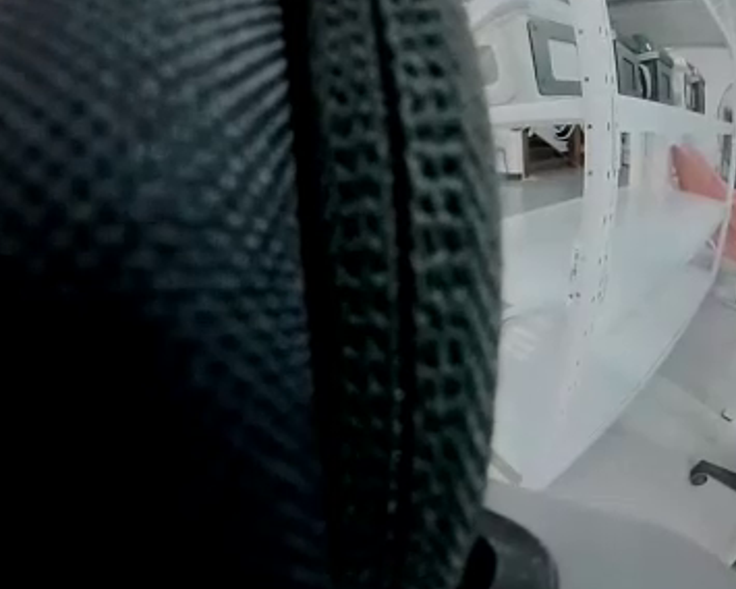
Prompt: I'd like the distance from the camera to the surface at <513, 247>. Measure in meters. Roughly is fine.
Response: 0.93 m

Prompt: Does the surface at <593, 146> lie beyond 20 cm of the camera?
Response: yes

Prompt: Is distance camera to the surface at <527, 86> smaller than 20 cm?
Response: no

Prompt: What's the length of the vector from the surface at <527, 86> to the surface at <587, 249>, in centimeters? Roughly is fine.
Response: 31 cm

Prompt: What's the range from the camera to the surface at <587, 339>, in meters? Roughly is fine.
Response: 0.49 m

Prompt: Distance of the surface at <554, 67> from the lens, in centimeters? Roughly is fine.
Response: 49 cm

